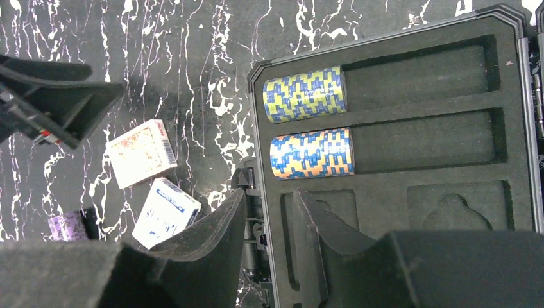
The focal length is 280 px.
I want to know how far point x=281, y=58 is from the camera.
24.5cm

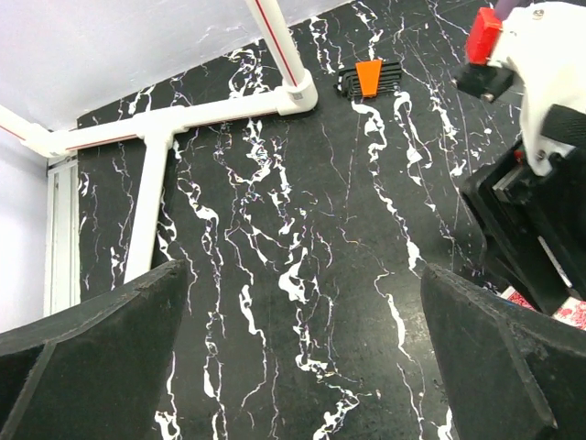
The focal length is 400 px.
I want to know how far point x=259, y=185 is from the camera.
46.4cm

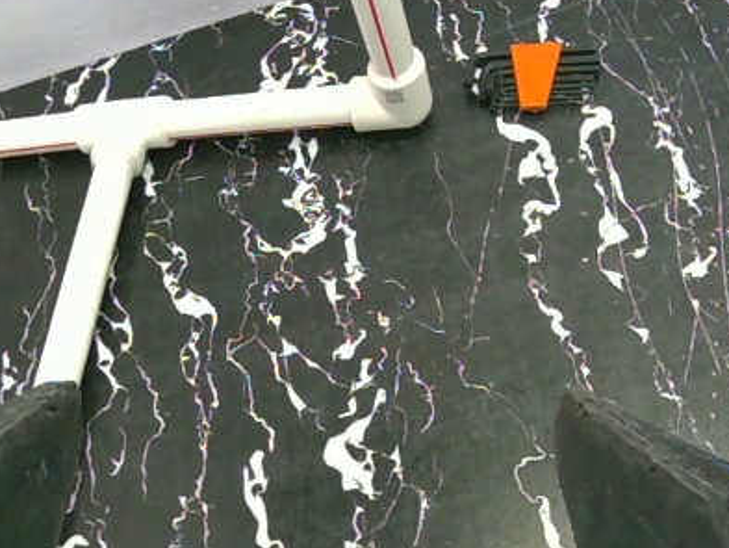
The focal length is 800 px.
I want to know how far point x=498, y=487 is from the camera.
39.3cm

